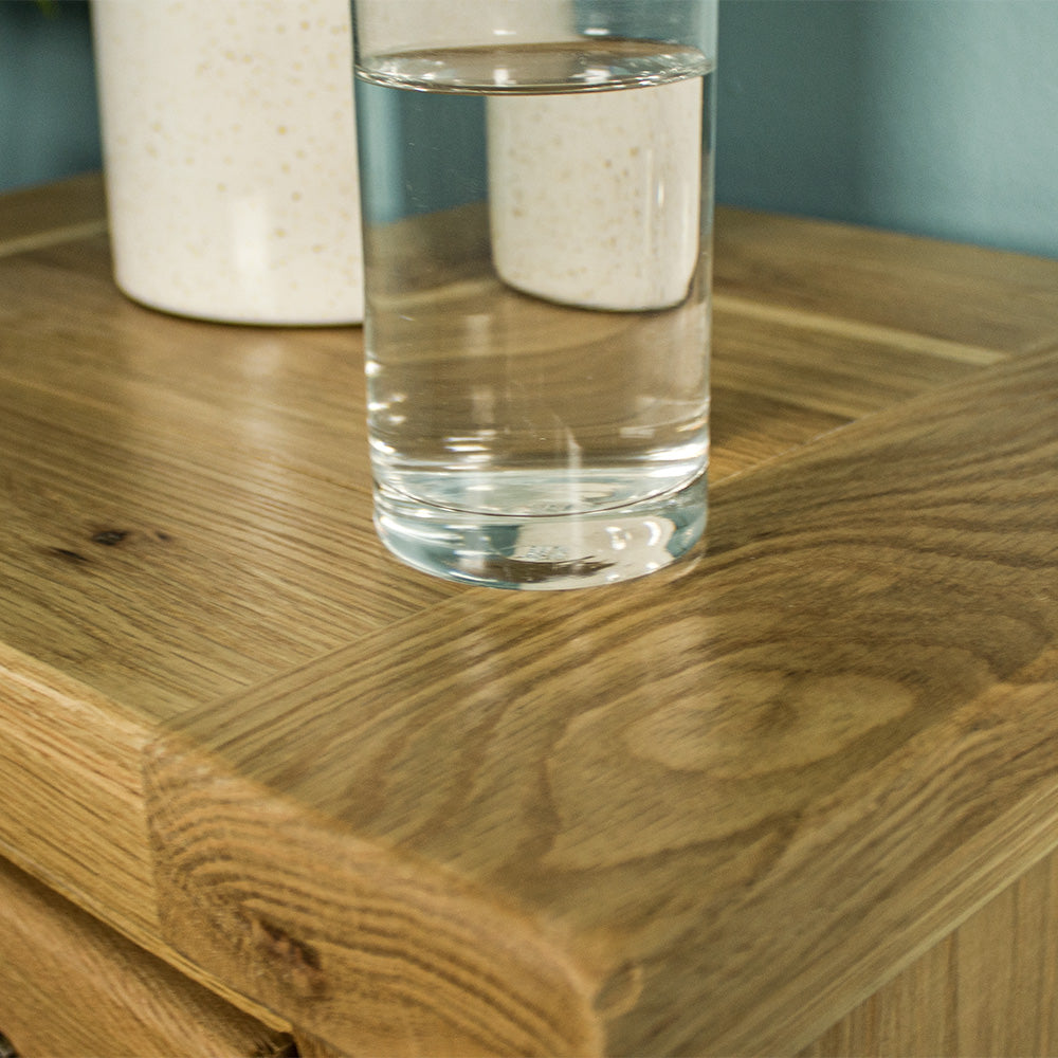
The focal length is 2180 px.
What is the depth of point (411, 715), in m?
0.39
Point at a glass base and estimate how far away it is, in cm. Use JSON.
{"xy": [543, 541], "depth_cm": 43.0}
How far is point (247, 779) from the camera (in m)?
0.37
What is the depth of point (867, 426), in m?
0.53
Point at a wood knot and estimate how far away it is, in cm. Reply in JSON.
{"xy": [289, 959], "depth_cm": 37.2}
